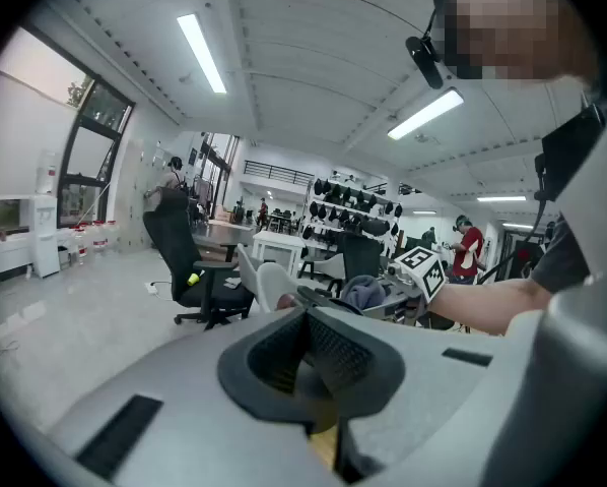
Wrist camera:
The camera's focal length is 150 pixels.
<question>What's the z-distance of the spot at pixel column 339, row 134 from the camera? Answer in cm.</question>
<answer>I'd say 268.9 cm.</answer>
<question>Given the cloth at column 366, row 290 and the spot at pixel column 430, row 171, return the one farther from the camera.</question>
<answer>The spot at pixel column 430, row 171 is farther.</answer>
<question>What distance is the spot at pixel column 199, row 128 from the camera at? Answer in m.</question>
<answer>Maybe 2.537 m.</answer>
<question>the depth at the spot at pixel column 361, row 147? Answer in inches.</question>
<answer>Its depth is about 117.6 in.</answer>
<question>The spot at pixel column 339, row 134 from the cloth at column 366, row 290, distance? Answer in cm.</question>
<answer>Best guess: 343.6 cm.</answer>
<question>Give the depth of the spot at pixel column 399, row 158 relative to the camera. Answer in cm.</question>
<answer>295.6 cm, roughly.</answer>
